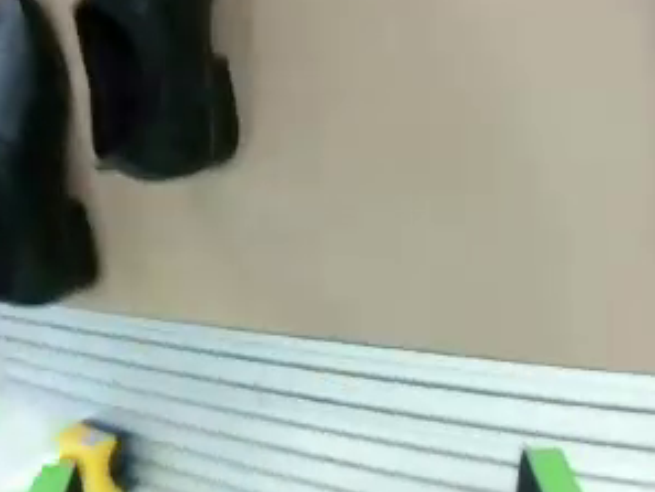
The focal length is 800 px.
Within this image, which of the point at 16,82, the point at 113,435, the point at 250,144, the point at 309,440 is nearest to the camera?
the point at 250,144

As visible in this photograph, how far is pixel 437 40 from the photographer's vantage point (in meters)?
0.451

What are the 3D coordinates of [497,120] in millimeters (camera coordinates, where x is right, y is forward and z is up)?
(96, 441, 70)

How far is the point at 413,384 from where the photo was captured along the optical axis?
0.669 m

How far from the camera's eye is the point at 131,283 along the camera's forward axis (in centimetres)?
64.3

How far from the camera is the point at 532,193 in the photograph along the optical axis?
0.438m

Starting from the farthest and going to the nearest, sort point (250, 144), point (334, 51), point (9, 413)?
point (9, 413) → point (250, 144) → point (334, 51)

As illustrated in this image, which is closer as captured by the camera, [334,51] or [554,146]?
[554,146]

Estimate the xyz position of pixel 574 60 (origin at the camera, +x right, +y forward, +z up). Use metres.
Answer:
(0.133, 0.408, 0.099)

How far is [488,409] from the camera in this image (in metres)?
0.632

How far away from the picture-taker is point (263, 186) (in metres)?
0.546

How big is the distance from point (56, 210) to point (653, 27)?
0.465 metres

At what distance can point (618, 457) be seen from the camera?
1.875 feet

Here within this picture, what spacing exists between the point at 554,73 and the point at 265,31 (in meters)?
0.198

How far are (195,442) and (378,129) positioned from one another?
0.492 metres

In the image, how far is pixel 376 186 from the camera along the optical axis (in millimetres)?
494

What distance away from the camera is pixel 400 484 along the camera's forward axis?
69.8cm

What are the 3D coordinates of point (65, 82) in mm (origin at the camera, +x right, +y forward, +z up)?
(-219, 638, 137)

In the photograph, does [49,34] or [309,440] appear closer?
[49,34]

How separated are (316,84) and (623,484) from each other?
37.6 cm

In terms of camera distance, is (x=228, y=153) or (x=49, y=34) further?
(x=49, y=34)

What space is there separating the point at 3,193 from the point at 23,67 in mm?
107

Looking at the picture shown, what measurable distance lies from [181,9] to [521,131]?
0.222m
